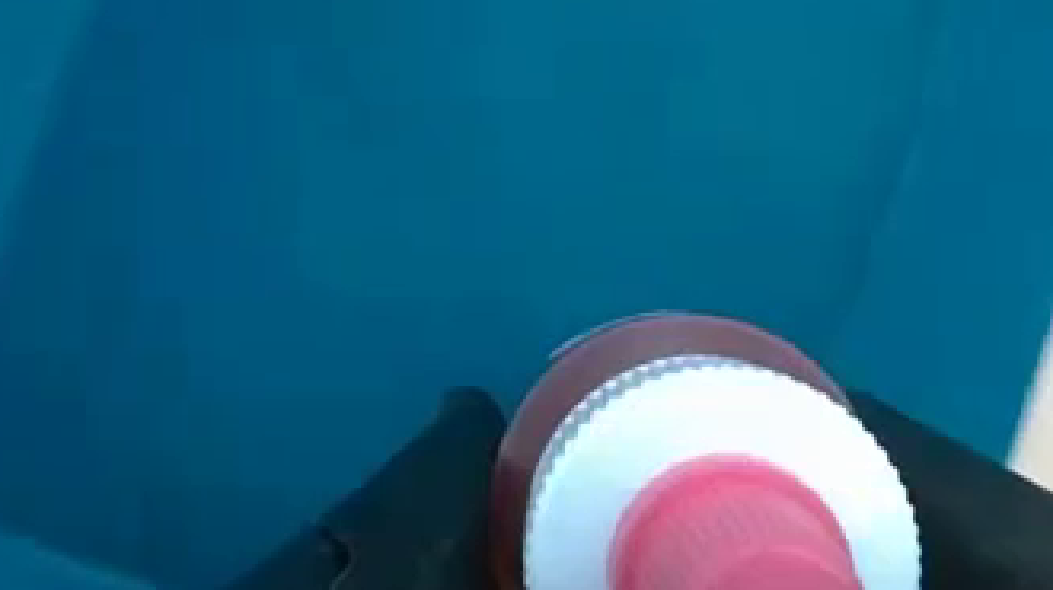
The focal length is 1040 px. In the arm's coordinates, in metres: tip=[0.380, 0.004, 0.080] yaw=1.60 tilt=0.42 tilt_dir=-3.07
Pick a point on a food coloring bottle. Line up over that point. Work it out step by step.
Food coloring bottle: at (700, 550)
Spot straight below the gripper: (668, 428)
Offset right in the image ≈ -0.002 m
Offset up in the image ≈ -0.003 m
Image right, in the arm's axes = (cos(yaw), sin(yaw)) = (cos(1.60), sin(1.60)) = (-0.029, 1.000)
Image up, in the arm's axes = (-sin(yaw), cos(yaw)) = (-1.000, -0.029)
Move = offset right · image right + offset up · image up = -0.002 · (-0.029, 1.000) + (-0.003) · (-1.000, -0.029) = (0.003, -0.002) m
Goal = tip + move = (0.380, 0.004) + (0.003, -0.002) = (0.383, 0.002) m
Length of the move = √(0.003² + (-0.002)²) = 0.004 m
Already lined up (within 0.02 m)? 0.004 < 0.02, so yes
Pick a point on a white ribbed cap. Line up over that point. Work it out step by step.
White ribbed cap: at (598, 534)
Spot straight below the gripper: (668, 428)
Offset right in the image ≈ -0.008 m
Offset up in the image ≈ -0.004 m
Image right, in the arm's axes = (cos(yaw), sin(yaw)) = (cos(1.60), sin(1.60)) = (-0.029, 1.000)
Image up, in the arm's axes = (-sin(yaw), cos(yaw)) = (-1.000, -0.029)
Move = offset right · image right + offset up · image up = -0.008 · (-0.029, 1.000) + (-0.004) · (-1.000, -0.029) = (0.004, -0.008) m
Goal = tip + move = (0.380, 0.004) + (0.004, -0.008) = (0.384, -0.004) m
Length of the move = √(0.004² + (-0.008)²) = 0.009 m
Already lined up (within 0.02 m)? 0.009 < 0.02, so yes
